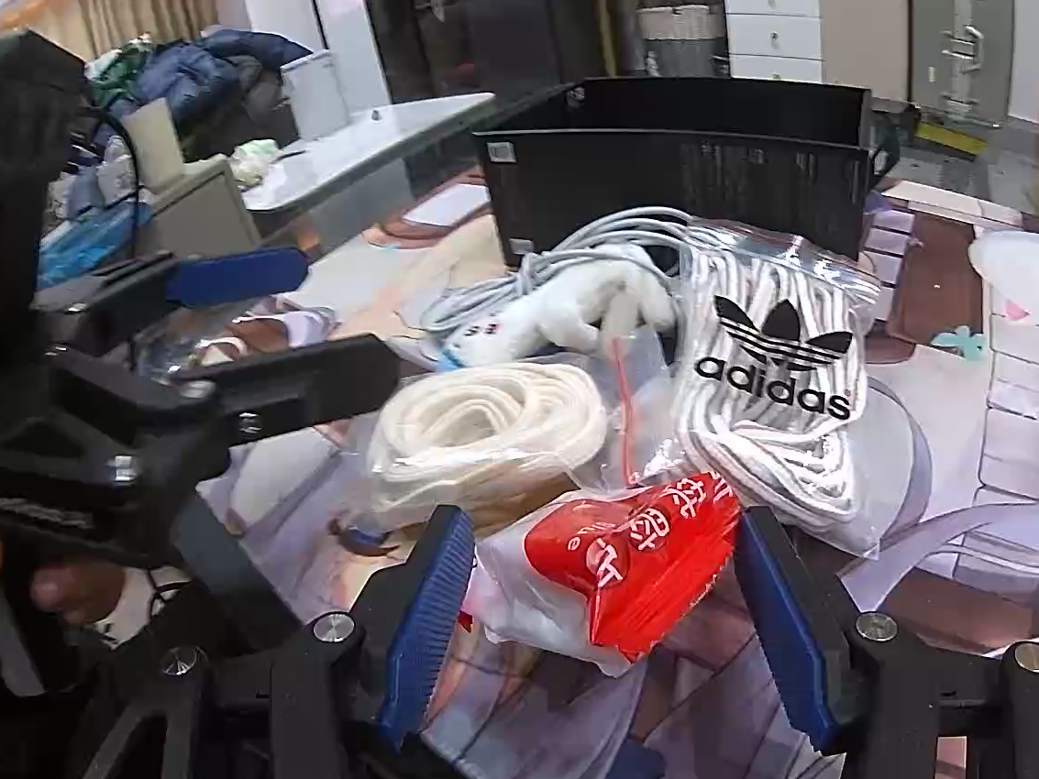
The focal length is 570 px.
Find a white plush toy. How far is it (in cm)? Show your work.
Position in the image: (594, 301)
Edge pixels: (445, 343), (662, 280)
Size in pixels = sqrt((662 - 445)**2 + (343 - 280)**2) = 226 px
Physical size ~ 8.4 cm
Depth = focal length * physical size / size in pixels = 570 * 8.4 / 226 = 21.2 cm
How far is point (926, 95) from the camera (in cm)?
144.9
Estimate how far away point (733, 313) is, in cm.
17.0
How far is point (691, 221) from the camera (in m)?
0.221
